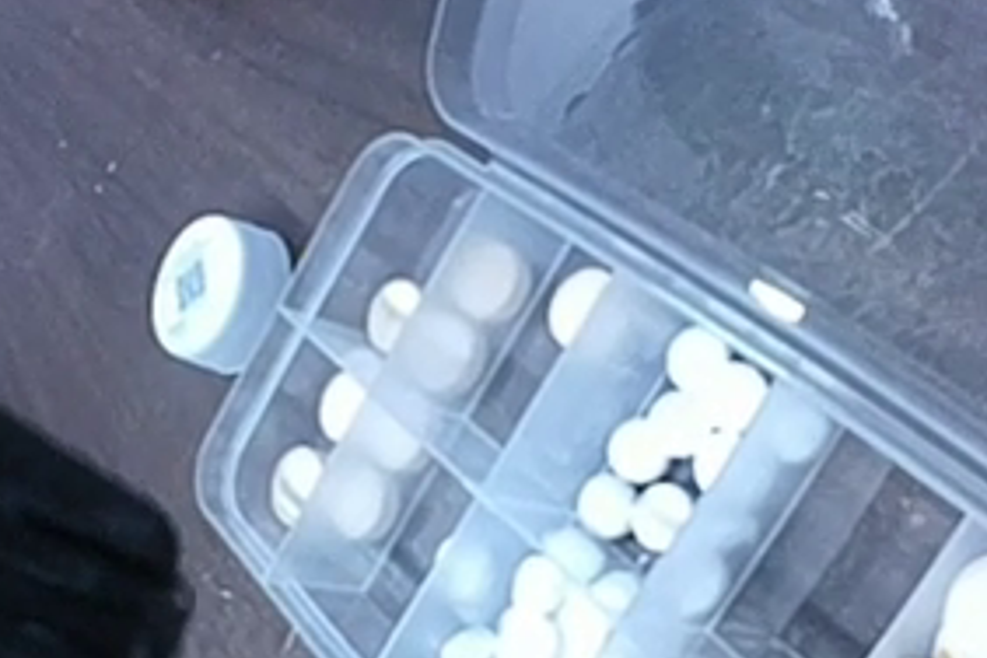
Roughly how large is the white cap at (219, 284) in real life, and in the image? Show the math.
Physical span: about 2.5 cm
Edge pixels: (189, 361), (245, 221)
Apparent span = sqrt((245 - 189)^2 + (361 - 221)^2) = 151 px
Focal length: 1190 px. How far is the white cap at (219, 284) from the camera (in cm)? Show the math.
Distance from the camera = focal length * physical span / apparent span = 1190 * 2.5 / 151 = 19.7 cm
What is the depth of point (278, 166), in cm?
20.6
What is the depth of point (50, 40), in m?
0.279
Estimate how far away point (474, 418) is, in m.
0.167
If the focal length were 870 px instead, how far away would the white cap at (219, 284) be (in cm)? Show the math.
Distance from the camera = focal length * physical span / apparent span = 870 * 2.5 / 151 = 14.4 cm
